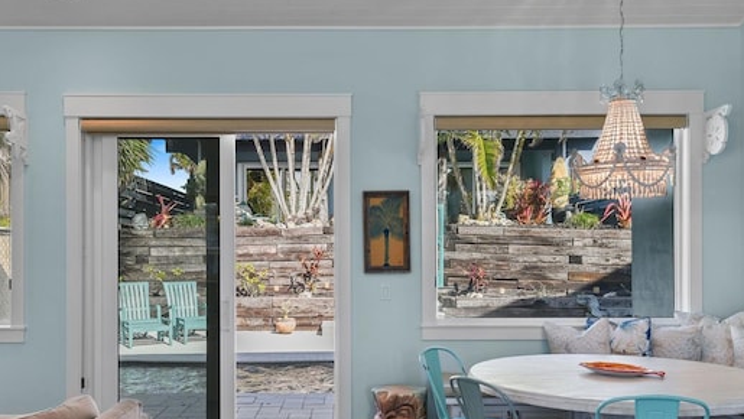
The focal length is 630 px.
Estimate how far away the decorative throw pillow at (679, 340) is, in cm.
380.5
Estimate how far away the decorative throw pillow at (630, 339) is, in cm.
382.2
